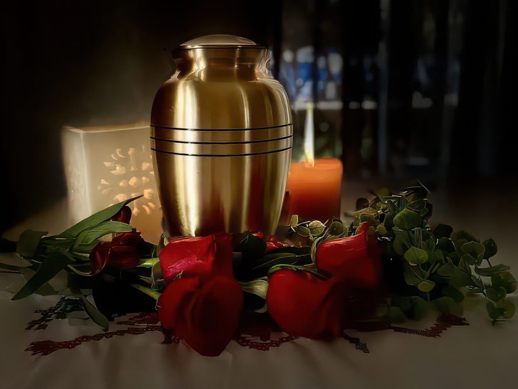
How far off is the brass urn located at x=221, y=139 from the orange pillar candle located at x=315, y=189? Reply in plain English.
The vector from the orange pillar candle located at x=315, y=189 to the brass urn located at x=221, y=139 has a length of 22.9 centimeters.
Which object lies further away from the lens, pixel x=46, y=336 or the orange pillar candle? Reply in plain English.
Depth comparison of pixel x=46, y=336 and the orange pillar candle: the farther is the orange pillar candle.
How far is the brass urn from where the picture was taken? Reply in plain English.
The camera is separated from the brass urn by 94.6 centimeters.
Based on this photo, what's the distance between the eucalyptus sprig located at x=434, y=256 and the urn lid located at x=220, y=42? Reply in plain English.
As the crow flies, the eucalyptus sprig located at x=434, y=256 to the urn lid located at x=220, y=42 is 37.5 centimeters.
is the camera less than 200 centimeters away from the glowing lantern box
Yes or no?
Yes
Estimate the camera's range to the flower bouquet. Reply in plain English.
From the viewpoint of this photo, the flower bouquet is 82.8 centimeters away.
Which has the larger depth value, the urn lid or the eucalyptus sprig? Reply in plain English.
Seen from the camera, of the urn lid and the eucalyptus sprig the further one is the urn lid.
how much farther is pixel x=216, y=127 compared to pixel x=367, y=281
Reply in plain English.
Subtracting the depth of pixel x=367, y=281 from that of pixel x=216, y=127 gives 13.5 centimeters.
